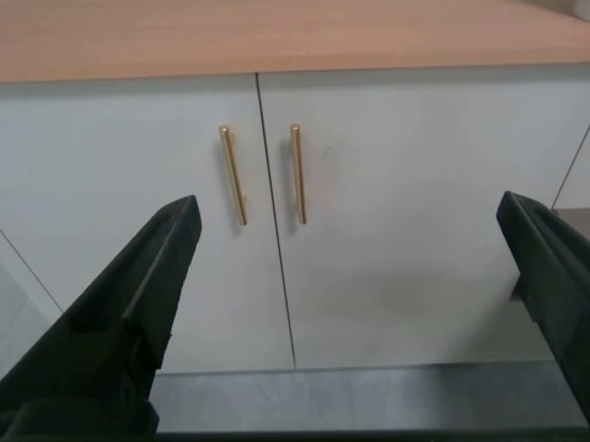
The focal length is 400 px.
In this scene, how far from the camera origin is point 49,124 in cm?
44.6

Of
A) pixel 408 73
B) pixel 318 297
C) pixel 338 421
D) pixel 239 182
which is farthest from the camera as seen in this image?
pixel 338 421

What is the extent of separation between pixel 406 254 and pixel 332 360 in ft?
1.05

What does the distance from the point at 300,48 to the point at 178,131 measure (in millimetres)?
161

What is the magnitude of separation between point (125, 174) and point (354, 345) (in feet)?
1.66

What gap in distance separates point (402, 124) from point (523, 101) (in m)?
0.13

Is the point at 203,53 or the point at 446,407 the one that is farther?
the point at 446,407

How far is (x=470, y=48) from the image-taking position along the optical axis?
14.78 inches

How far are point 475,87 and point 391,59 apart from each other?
0.327 feet

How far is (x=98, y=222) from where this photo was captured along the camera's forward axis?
1.795 ft

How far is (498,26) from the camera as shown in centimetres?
40.8

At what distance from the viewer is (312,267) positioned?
60.3 centimetres

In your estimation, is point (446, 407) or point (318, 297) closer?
point (318, 297)

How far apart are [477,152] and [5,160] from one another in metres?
0.55

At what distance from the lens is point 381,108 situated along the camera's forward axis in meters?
0.42

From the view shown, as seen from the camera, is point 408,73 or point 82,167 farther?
point 82,167

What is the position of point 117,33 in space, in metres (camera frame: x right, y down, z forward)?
(-0.190, -0.201, 0.441)

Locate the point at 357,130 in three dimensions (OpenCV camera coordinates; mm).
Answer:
(69, -101, 444)

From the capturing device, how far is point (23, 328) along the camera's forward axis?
2.130 feet

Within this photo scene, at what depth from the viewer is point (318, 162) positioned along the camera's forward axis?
47.5 centimetres

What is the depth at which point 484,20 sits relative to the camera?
0.42 meters

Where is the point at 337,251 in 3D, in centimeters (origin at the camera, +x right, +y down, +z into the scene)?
(6.1, 4.4, 58.0)

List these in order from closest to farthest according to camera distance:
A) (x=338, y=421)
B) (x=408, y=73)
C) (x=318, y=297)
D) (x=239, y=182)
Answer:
(x=408, y=73), (x=239, y=182), (x=318, y=297), (x=338, y=421)
